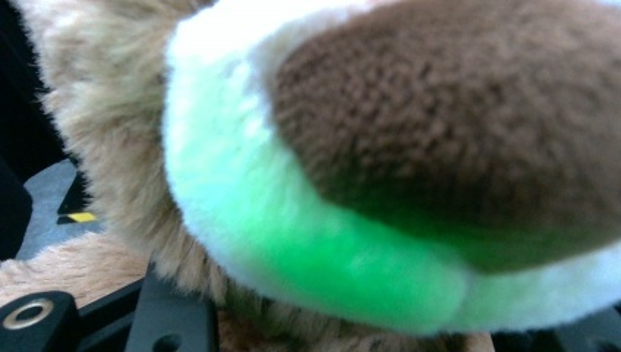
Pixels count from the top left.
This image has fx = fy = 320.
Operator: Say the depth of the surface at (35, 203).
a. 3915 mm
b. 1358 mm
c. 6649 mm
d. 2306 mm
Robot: b.
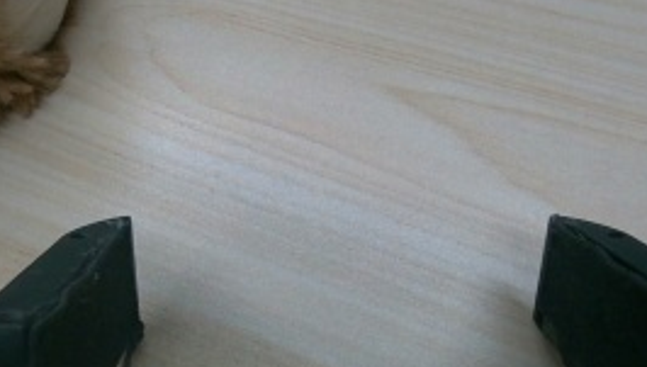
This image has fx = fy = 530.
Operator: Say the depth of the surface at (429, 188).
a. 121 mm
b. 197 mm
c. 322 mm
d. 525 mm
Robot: a.
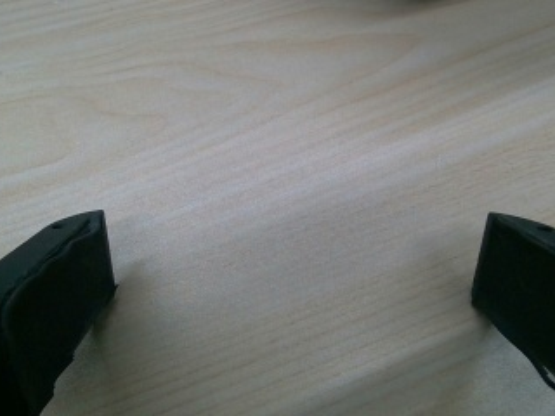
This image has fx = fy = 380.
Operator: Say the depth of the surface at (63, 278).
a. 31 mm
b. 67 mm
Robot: b.
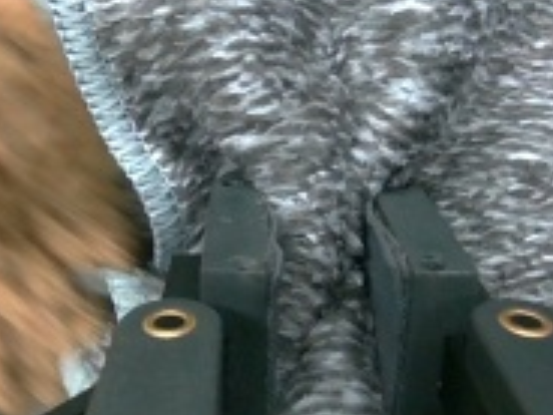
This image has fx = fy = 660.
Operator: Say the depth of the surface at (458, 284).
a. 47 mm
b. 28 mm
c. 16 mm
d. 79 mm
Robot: d.
